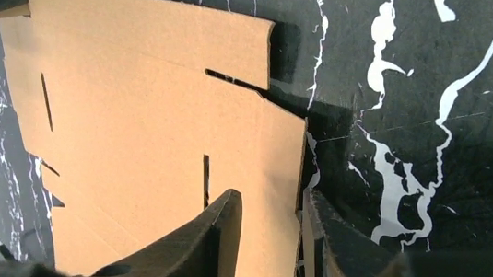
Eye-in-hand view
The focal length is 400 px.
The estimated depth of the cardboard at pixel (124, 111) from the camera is 244 millimeters.
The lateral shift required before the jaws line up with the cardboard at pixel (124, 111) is 92 millimeters left.
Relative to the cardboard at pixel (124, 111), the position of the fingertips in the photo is lower.
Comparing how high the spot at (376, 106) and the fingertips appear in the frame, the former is higher.
